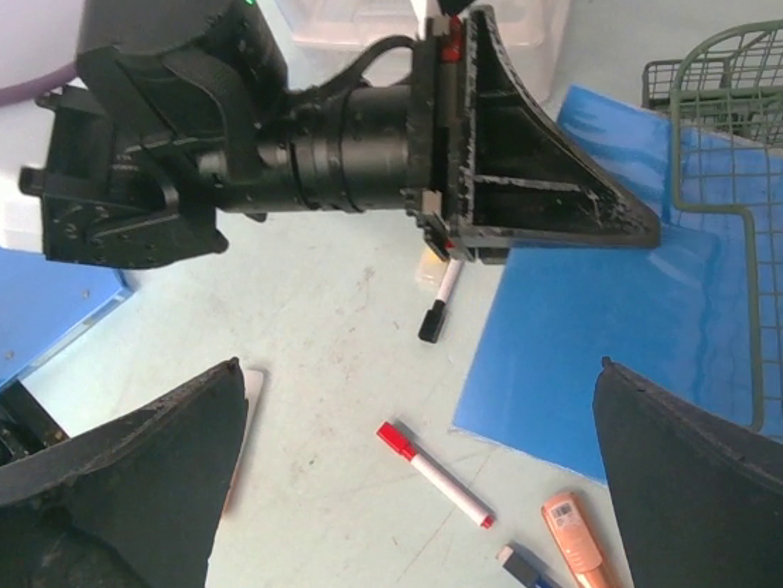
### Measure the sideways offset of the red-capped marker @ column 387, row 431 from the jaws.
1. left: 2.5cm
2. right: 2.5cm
1.

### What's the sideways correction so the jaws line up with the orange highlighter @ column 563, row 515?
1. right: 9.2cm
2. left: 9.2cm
1.

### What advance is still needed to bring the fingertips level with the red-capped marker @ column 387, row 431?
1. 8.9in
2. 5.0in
2.

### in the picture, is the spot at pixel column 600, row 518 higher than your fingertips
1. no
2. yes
1.

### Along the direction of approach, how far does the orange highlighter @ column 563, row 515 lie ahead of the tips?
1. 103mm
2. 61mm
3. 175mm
2.

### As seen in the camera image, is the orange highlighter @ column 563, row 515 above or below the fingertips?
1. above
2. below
2.

